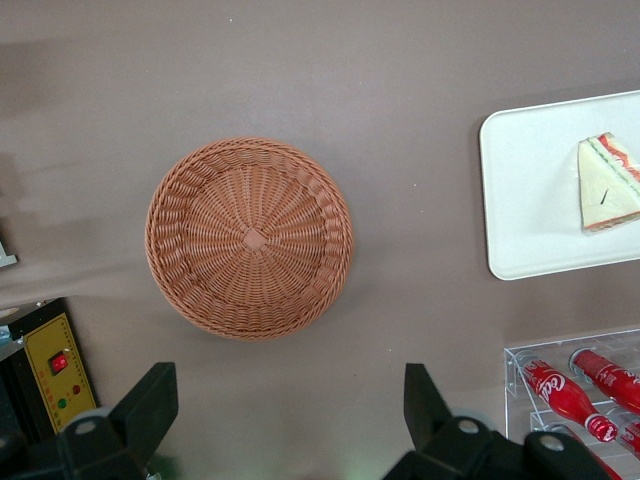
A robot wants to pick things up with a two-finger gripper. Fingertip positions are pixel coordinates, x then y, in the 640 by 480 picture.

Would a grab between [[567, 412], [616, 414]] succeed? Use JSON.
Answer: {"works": true}

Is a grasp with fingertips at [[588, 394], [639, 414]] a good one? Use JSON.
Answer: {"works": false, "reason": "misses"}

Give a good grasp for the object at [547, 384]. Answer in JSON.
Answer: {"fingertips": [[581, 442], [594, 395]]}

